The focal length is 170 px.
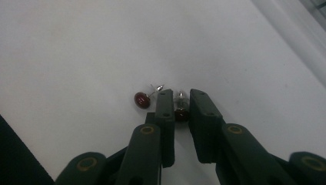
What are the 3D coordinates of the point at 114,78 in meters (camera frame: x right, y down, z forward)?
(-0.032, -0.009, 0.110)

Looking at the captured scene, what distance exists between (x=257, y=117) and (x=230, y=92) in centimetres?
2.5

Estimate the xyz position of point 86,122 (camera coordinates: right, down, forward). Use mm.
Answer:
(-50, 20, 109)

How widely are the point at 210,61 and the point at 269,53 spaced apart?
4.2 cm

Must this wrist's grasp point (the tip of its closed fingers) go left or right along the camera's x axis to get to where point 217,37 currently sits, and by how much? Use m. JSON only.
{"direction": "right", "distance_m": 0.028}

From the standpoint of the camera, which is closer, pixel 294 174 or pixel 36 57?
pixel 294 174

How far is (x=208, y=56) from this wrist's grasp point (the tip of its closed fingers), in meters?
0.04

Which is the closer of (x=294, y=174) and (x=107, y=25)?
(x=294, y=174)

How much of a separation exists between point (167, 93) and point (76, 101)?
6.0 centimetres

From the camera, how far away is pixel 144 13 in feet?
0.37

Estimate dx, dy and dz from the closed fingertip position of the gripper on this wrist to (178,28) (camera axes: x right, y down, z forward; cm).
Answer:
(0.2, -5.0, 0.0)

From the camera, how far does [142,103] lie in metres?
0.11

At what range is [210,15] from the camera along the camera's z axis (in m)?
0.11

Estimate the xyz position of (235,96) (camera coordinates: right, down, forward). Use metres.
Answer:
(0.049, 0.002, 0.112)

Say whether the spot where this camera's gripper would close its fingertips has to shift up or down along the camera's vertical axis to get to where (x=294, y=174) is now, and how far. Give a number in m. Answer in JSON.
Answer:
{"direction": "down", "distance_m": 0.019}

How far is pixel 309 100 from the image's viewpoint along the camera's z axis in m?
0.11

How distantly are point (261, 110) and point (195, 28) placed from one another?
2.81 inches

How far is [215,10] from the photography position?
11.4cm

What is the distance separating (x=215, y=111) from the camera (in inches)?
2.92

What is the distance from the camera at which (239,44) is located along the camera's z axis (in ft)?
0.37

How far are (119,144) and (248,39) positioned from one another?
11.2 centimetres

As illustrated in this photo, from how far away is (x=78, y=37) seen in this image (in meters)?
0.11

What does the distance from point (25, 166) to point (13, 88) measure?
50 mm

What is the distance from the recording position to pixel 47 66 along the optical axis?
10.9 cm

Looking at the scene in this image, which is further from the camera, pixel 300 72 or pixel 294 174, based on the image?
pixel 300 72
